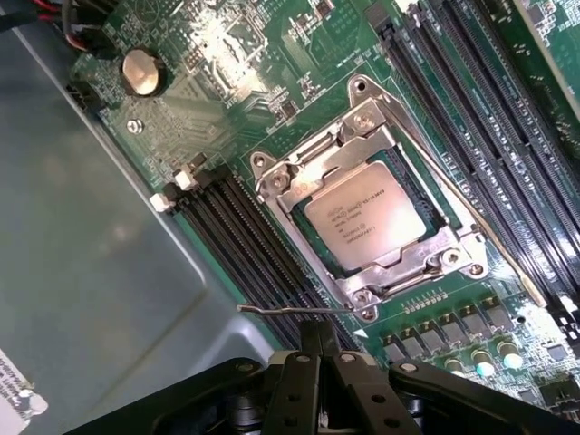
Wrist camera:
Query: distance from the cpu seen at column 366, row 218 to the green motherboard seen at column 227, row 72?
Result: 9.0 centimeters
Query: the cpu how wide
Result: 4.3 centimeters
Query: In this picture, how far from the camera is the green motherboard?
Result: 16.0 centimeters
